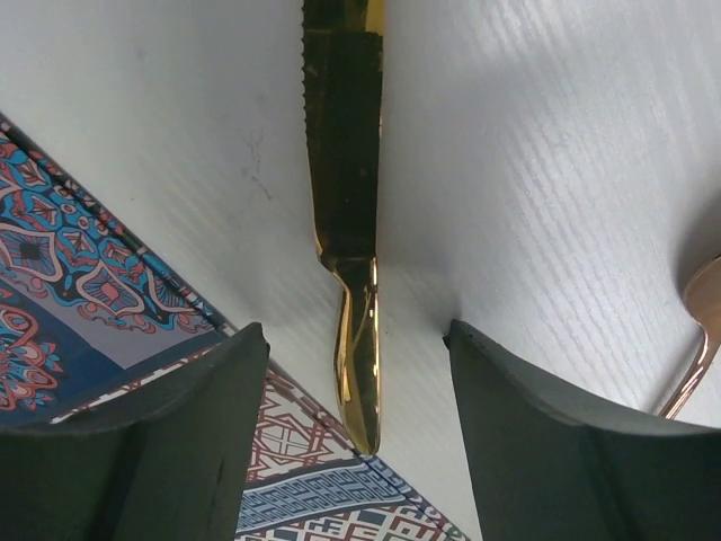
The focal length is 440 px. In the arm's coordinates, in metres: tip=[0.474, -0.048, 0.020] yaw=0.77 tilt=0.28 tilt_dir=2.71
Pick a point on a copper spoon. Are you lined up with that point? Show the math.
Copper spoon: at (702, 293)
Going straight down, the gripper lands at: (357, 328)
Error right in the image ≈ 0.099 m
Error up in the image ≈ 0.025 m
Image right, in the arm's axes = (cos(yaw), sin(yaw)) = (cos(0.77), sin(0.77)) = (0.718, 0.696)
Image up, in the arm's axes = (-sin(yaw), cos(yaw)) = (-0.696, 0.718)
Move = error right × image right + error up × image up = 0.099 × (0.718, 0.696) + 0.025 × (-0.696, 0.718) = (0.054, 0.087) m
New position = tip + move = (0.474, -0.048) + (0.054, 0.087) = (0.528, 0.039) m
Length of the move = √(0.054² + 0.087²) = 0.102 m
Lined up (within 0.02 m)? 0.102 ≥ 0.02, so no
